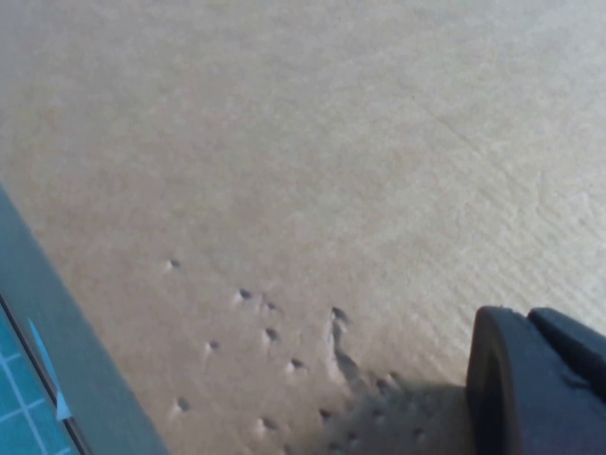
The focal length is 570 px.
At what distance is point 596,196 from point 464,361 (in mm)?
79

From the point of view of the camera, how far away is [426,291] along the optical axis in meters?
0.148

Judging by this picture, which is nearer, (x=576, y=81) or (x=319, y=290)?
(x=319, y=290)

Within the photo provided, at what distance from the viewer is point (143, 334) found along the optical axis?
0.131 metres

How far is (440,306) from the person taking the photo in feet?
0.478

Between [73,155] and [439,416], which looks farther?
[73,155]

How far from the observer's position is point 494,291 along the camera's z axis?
151 mm

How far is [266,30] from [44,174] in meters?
0.096

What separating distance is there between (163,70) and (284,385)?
11.4 centimetres

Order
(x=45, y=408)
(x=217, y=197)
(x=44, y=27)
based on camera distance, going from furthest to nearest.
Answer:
(x=45, y=408), (x=44, y=27), (x=217, y=197)

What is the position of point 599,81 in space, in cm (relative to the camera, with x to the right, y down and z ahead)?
(11.3, -5.7, 21.8)

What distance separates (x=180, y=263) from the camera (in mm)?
143

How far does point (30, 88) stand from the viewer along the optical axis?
177mm

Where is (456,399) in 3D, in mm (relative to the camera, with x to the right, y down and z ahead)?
(36, 38, 131)

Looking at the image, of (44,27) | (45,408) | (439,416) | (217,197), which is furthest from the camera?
(45,408)

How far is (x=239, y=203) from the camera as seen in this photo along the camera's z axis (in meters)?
0.157

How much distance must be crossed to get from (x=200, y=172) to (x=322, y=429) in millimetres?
79

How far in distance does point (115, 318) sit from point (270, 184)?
0.057 metres

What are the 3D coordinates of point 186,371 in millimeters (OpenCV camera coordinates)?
(-25, 30, 127)

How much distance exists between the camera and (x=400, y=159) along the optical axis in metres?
0.176

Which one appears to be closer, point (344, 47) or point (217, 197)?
point (217, 197)

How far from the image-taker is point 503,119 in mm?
195

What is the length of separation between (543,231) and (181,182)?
10.3 centimetres
